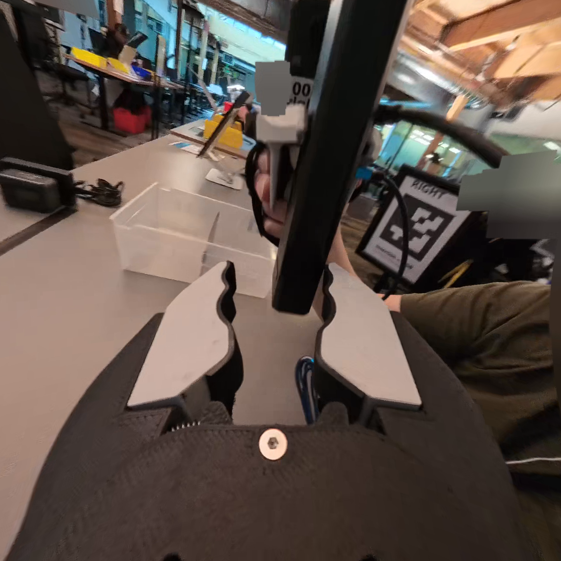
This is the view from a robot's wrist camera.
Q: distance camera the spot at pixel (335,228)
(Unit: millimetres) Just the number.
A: 117
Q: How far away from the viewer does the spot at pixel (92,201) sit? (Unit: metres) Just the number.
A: 0.56
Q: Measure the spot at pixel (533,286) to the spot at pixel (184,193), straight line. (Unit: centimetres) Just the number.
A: 64
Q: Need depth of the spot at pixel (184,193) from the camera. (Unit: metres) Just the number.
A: 0.54
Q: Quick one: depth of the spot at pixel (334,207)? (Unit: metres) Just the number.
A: 0.11
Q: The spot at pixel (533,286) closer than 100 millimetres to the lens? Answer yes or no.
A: No.
